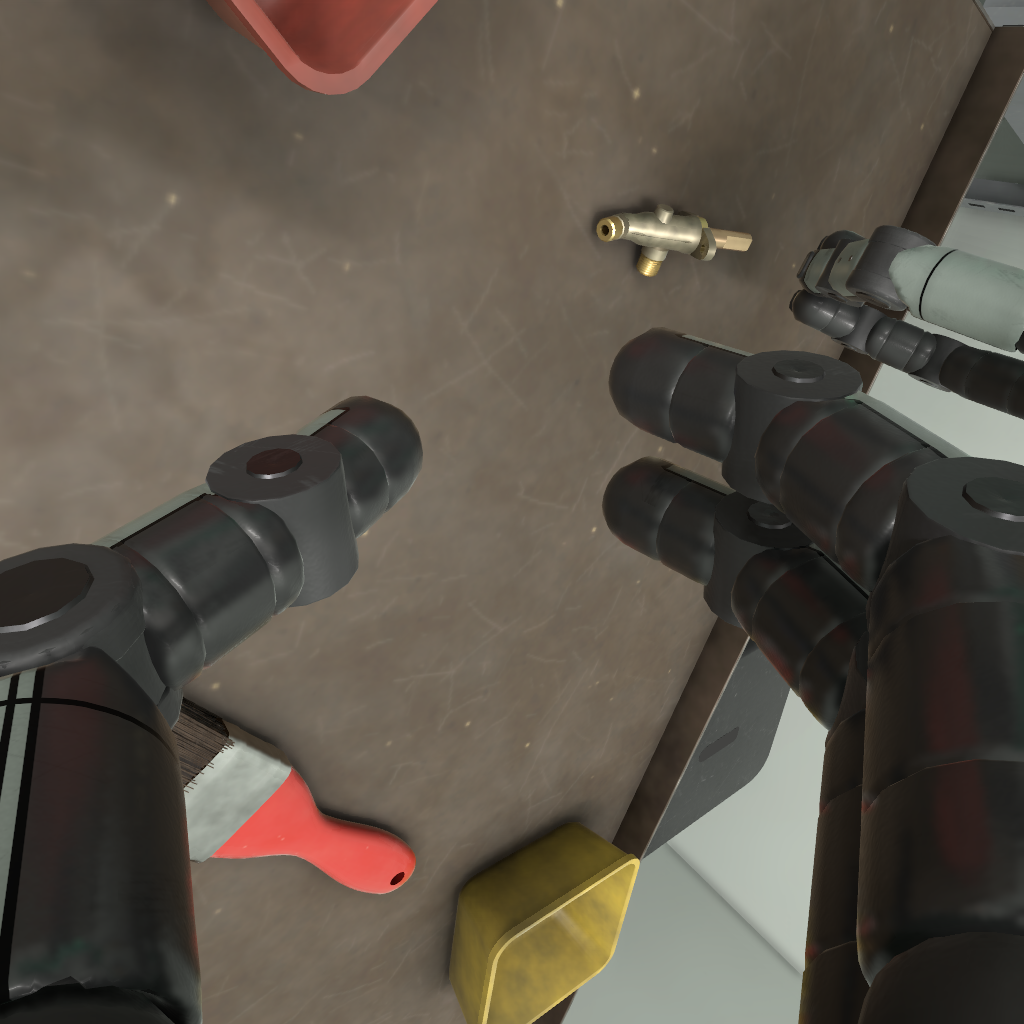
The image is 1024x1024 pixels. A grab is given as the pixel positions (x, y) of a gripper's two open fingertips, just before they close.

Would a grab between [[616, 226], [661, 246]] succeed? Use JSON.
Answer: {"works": false, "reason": "too_narrow"}

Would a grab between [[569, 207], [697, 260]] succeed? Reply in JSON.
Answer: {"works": true}

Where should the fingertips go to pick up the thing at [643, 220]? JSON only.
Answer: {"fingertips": [[646, 176], [678, 265]]}

